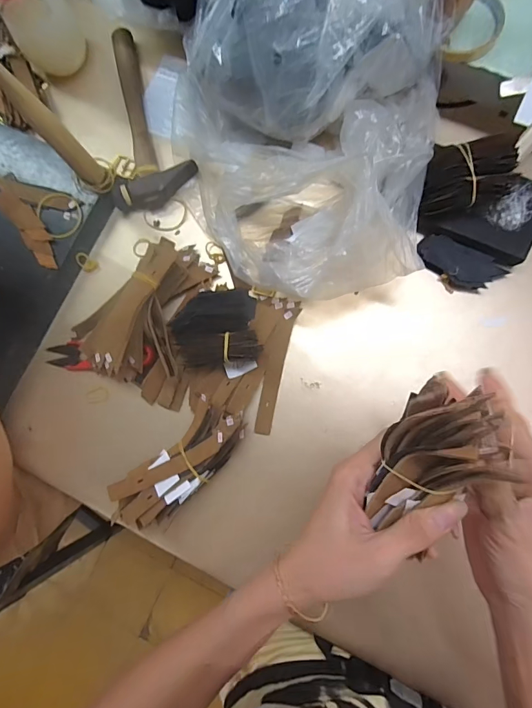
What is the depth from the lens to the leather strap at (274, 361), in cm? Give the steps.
Edges: (286, 309), (256, 433)
Physical span across the line of sight ≈ 12.7 cm
Apparent span = √((286 − 256)² + (433 − 309)²) = 128 px
Focal length ≈ 380 px
Distance from the camera = focal length × physical span ÷ apparent span = 380 × 12.7 ÷ 128 = 37.7 cm
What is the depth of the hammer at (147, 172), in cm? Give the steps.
Edges: (126, 28), (126, 214)
Physical span across the line of sight ≈ 20.7 cm
Apparent span = 214 − 28 = 186 px
Distance from the camera = focal length × physical span ÷ apparent span = 380 × 20.7 ÷ 186 = 42.3 cm
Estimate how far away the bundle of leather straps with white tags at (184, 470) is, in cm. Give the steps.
Edges: (124, 526), (240, 413)
Physical span across the line of sight ≈ 15.2 cm
Apparent span = √((240 − 124)² + (526 − 413)²) = 162 px
Distance from the camera = focal length × physical span ÷ apparent span = 380 × 15.2 ÷ 162 = 35.7 cm
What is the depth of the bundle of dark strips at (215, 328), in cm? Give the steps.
Edges: (170, 331), (255, 331)
Physical span across the line of sight ≈ 8.3 cm
Apparent span = 255 − 170 = 85 px
Distance from the camera = focal length × physical span ÷ apparent span = 380 × 8.3 ÷ 85 = 37.1 cm
